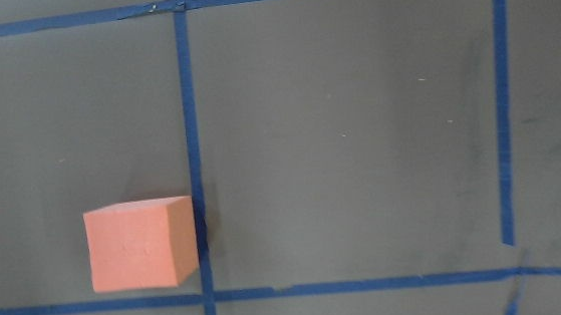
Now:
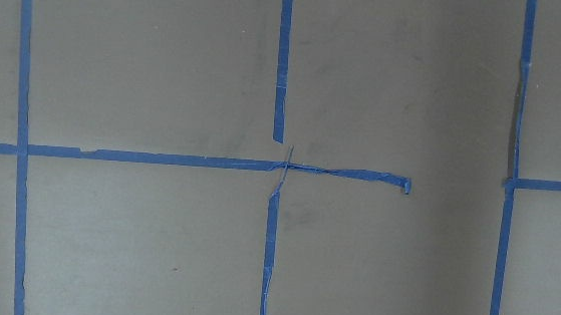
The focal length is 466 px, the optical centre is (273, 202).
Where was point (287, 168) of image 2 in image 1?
[524, 274]
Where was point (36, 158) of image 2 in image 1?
[224, 304]
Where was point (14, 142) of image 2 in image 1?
[199, 292]
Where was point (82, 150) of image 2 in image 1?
[276, 289]
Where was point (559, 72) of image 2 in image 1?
out of view
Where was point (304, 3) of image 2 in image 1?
[523, 72]
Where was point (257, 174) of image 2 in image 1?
[486, 286]
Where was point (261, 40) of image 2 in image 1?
[473, 126]
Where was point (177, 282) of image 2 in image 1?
out of view
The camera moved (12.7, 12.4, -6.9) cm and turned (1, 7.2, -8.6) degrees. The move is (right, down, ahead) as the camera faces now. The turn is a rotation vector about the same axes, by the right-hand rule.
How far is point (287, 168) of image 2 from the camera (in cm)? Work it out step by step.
Same point in image 1: (524, 274)
Lens distortion: small
With the camera's turn undone = (524, 274) rotated by (-1, -7.2, 8.6) degrees = (441, 309)
Shift in x = 441 - 287 = 154 px
Pixels from centre = 441 - 273 = 168 px
Depth = (focal length * move right - pixels from centre * move ahead) / shift = (466 * 12.7 - 168 * (-6.9)) / 154 = (5918.2 - (-1159.2)) / 154 = 7077.4 / 154 = 46.0 cm
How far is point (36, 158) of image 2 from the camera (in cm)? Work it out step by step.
Same point in image 1: (224, 304)
Lens distortion: small
With the camera's turn undone = (224, 304) rotated by (-1, -7.2, 8.6) degrees = (148, 302)
Shift in y = 302 - 158 = 144 px
Pixels from centre = 302 - 202 = 100 px
Depth = (focal length * move down - pixels from centre * move ahead) / shift = (466 * 12.4 - 100 * (-6.9)) / 144 = (5778.4 - (-690)) / 144 = 6468.4 / 144 = 44.9 cm
